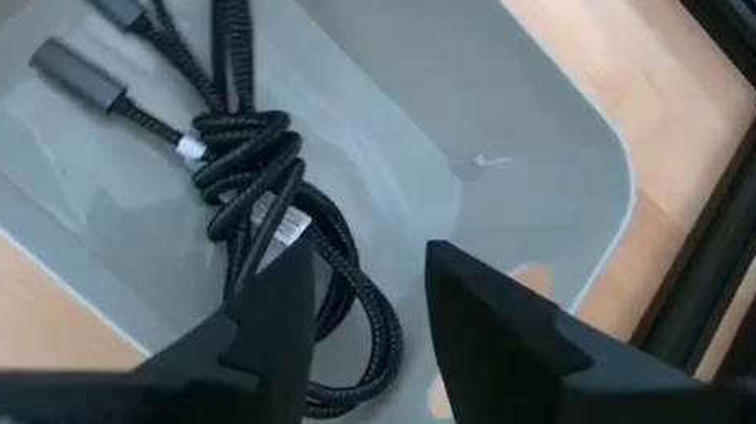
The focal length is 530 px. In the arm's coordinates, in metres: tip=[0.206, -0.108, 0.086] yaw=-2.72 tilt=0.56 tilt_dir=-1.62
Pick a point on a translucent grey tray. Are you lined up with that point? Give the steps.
Translucent grey tray: at (532, 129)
Where the gripper would land: (274, 258)
Error right in the image ≈ 0.082 m
Error up in the image ≈ 0.046 m
Image right, in the arm's axes = (cos(yaw), sin(yaw)) = (cos(-2.72), sin(-2.72)) = (-0.912, -0.409)
Image up, in the arm's axes = (-sin(yaw), cos(yaw)) = (0.409, -0.912)
Move = error right * image right + error up * image up = 0.082 * (-0.912, -0.409) + 0.046 * (0.409, -0.912) = (-0.056, -0.075) m
Target = tip + move = (0.206, -0.108) + (-0.056, -0.075) = (0.150, -0.183) m
Length of the move = sqrt((-0.056)^2 + (-0.075)^2) = 0.094 m
Lined up (within 0.02 m)? 0.094 >= 0.02, so no
